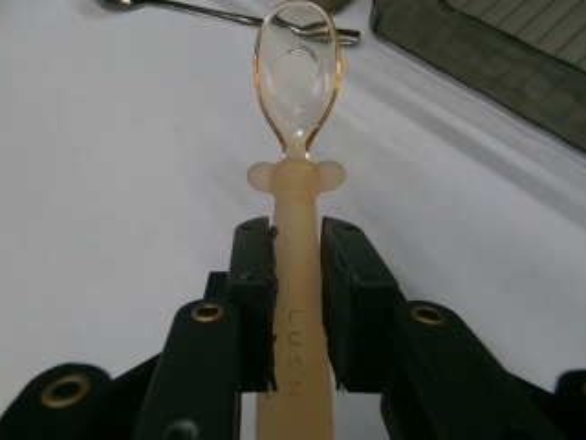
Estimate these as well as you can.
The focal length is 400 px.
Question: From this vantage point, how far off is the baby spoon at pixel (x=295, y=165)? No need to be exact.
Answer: 0.10 metres.

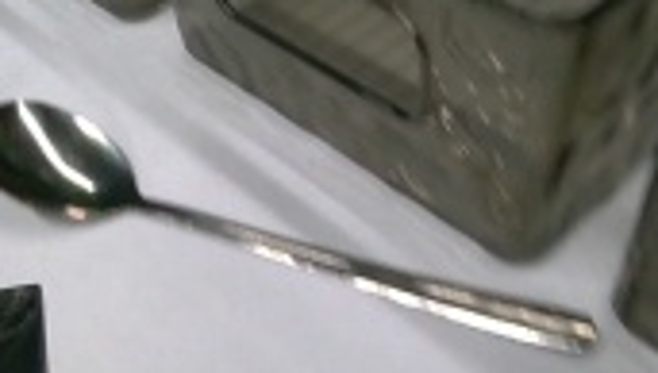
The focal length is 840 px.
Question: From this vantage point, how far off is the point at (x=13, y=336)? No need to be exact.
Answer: 0.08 metres.

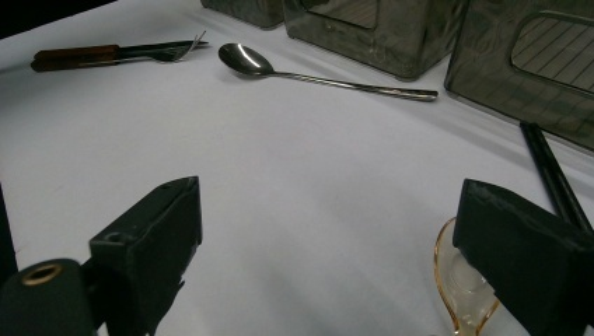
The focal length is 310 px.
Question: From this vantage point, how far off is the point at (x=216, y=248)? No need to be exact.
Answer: 0.16 metres.

